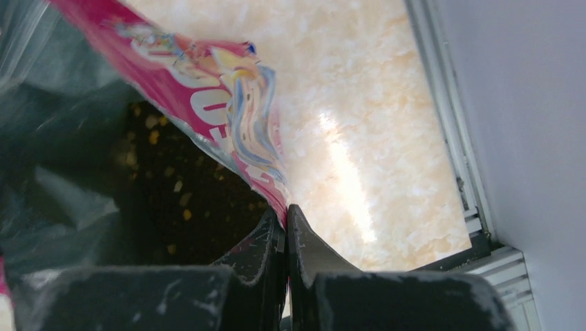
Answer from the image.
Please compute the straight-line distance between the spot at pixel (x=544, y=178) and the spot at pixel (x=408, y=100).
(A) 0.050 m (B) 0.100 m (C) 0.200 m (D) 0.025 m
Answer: (C)
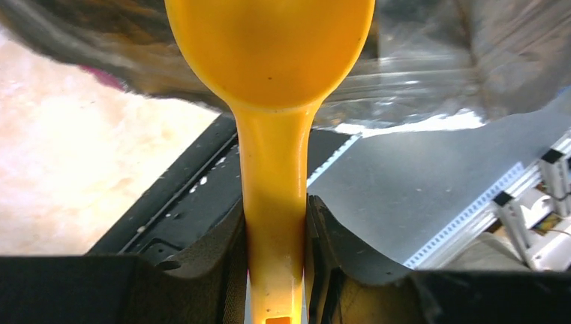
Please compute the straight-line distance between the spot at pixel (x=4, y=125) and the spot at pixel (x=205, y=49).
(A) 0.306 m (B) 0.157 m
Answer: (A)
